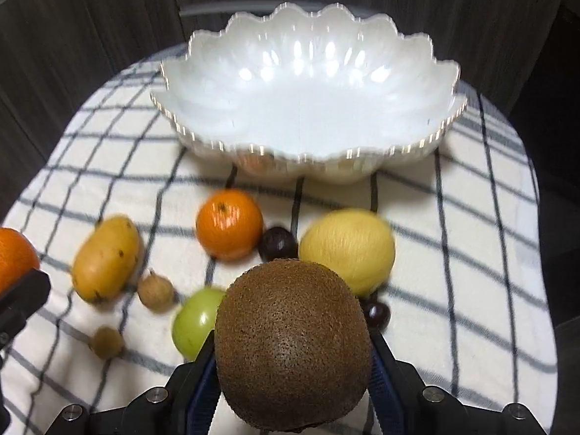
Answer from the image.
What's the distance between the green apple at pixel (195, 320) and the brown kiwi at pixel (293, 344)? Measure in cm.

8.8 cm

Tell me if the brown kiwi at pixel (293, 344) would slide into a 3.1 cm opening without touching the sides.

no

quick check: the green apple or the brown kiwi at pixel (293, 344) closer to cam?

the brown kiwi

